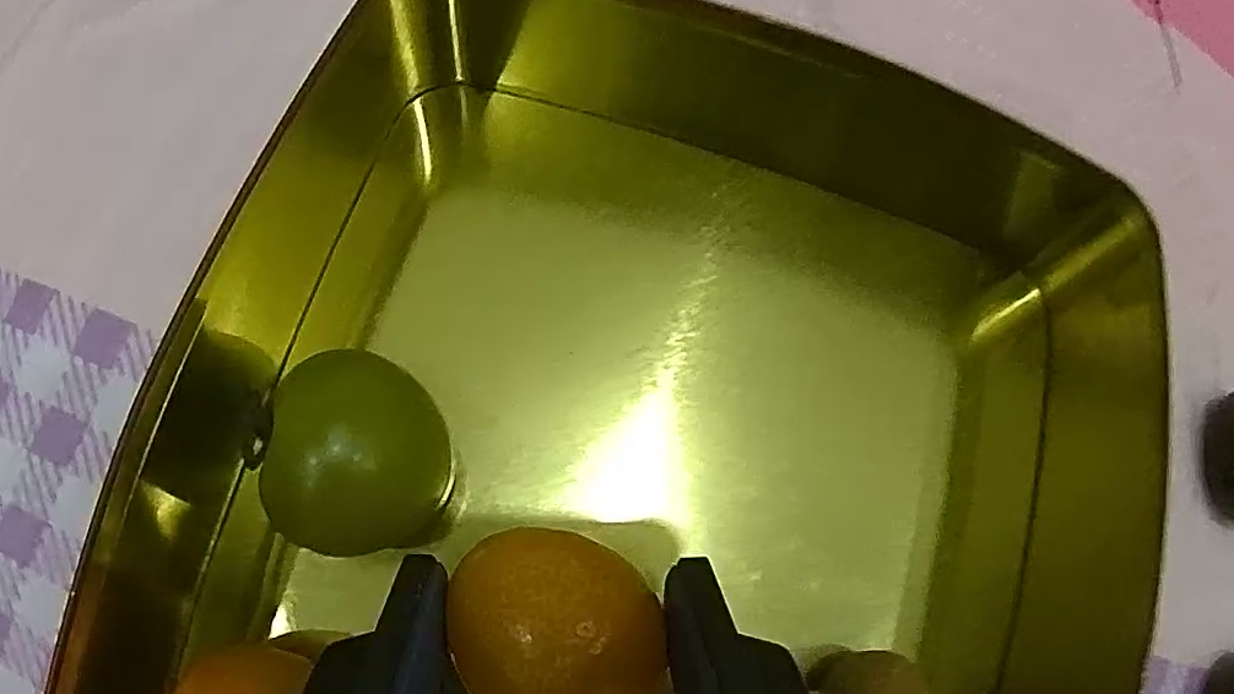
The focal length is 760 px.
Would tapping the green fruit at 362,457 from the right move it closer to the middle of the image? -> no
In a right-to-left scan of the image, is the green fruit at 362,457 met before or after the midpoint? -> after
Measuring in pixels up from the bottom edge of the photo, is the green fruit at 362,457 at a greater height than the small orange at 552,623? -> yes
